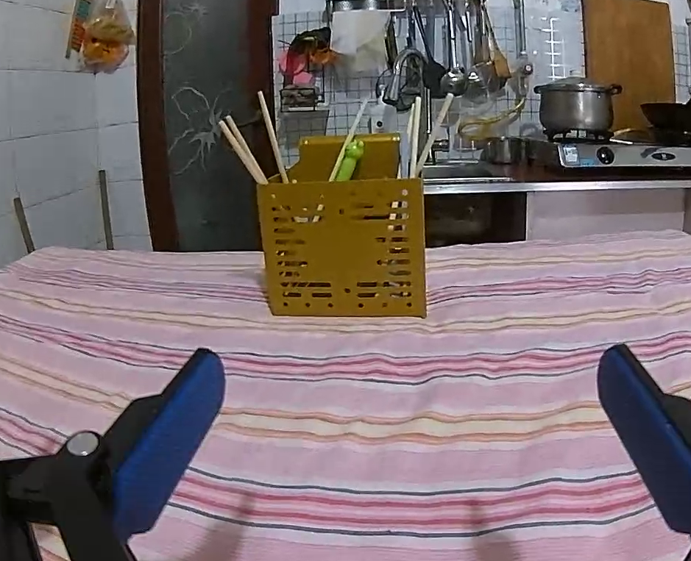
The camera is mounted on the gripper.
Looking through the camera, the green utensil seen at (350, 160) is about 43.9 centimeters away.
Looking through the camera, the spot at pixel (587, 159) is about 110.2 centimeters away.
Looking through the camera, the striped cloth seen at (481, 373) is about 31.1 centimeters away.
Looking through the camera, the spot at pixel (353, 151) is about 43.6 centimeters away.
